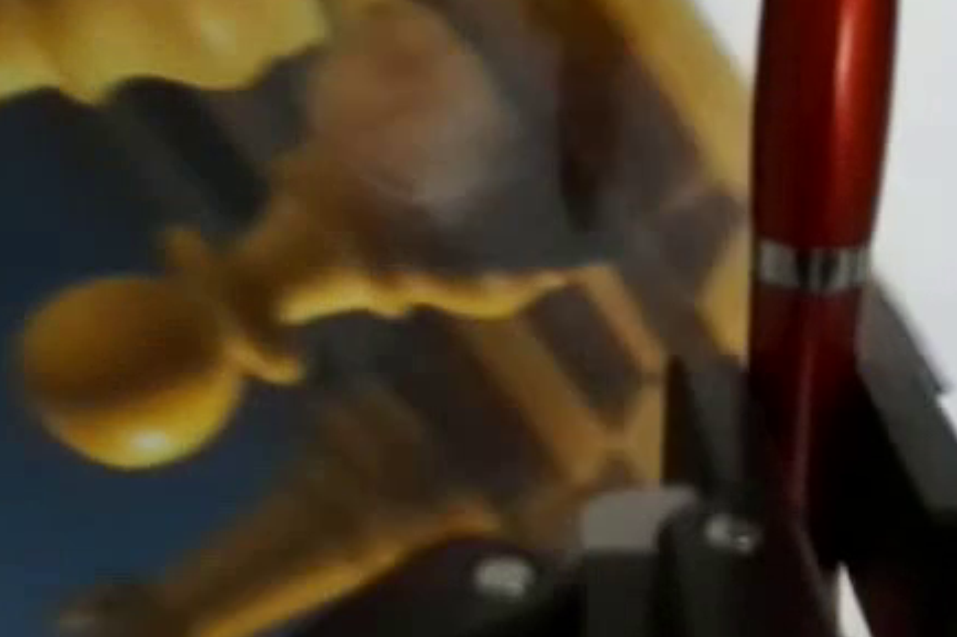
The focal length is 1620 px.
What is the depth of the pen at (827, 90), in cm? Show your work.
Actual size ≈ 1.3 cm
Endpoints: (756, 84), (892, 96)
Size in pixels = √((892 - 756)² + (96 - 84)²) = 137 px
Depth = focal length · actual size / size in pixels = 1620 · 1.3 / 137 = 15.4 cm
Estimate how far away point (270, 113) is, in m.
0.24
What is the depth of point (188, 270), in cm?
25.0
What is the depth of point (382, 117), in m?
0.24
